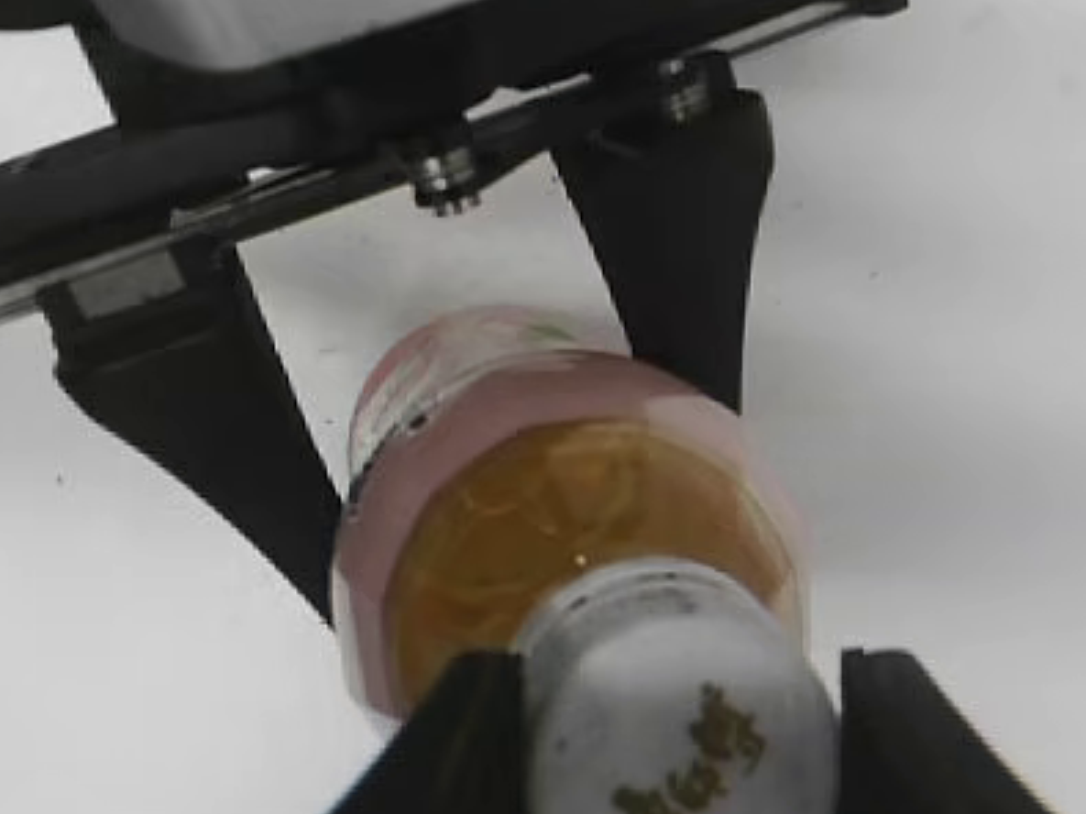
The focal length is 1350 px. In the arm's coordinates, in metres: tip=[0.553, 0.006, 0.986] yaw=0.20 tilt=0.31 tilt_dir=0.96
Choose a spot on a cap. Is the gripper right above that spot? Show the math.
Cap: at (683, 724)
Going straight down, the gripper lands at: (686, 758)
Gap right in the image ≈ -0.001 m
Gap up in the image ≈ 0.005 m
Image right, in the arm's axes = (cos(yaw), sin(yaw)) = (cos(0.20), sin(0.20)) = (0.980, 0.199)
Image up, in the arm's axes = (-sin(yaw), cos(yaw)) = (-0.199, 0.980)
Move = gap right * image right + gap up * image up = -0.001 * (0.980, 0.199) + 0.005 * (-0.199, 0.980) = (-0.002, 0.005) m
Goal = tip + move = (0.553, 0.006) + (-0.002, 0.005) = (0.551, 0.011) m
Length of the move = sqrt((-0.002)^2 + 0.005^2) = 0.005 m
Lined up (within 0.02 m)? 0.005 < 0.02, so yes
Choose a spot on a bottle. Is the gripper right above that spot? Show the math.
Bottle: at (562, 510)
Going straight down, the gripper lands at: (686, 758)
Gap right in the image ≈ -0.004 m
Gap up in the image ≈ 0.014 m
Image right, in the arm's axes = (cos(yaw), sin(yaw)) = (cos(0.20), sin(0.20)) = (0.980, 0.199)
Image up, in the arm's axes = (-sin(yaw), cos(yaw)) = (-0.199, 0.980)
Move = gap right * image right + gap up * image up = -0.004 * (0.980, 0.199) + 0.014 * (-0.199, 0.980) = (-0.007, 0.013) m
Goal = tip + move = (0.553, 0.006) + (-0.007, 0.013) = (0.546, 0.019) m
Length of the move = sqrt((-0.007)^2 + 0.013^2) = 0.015 m
Lined up (within 0.02 m)? 0.015 < 0.02, so yes
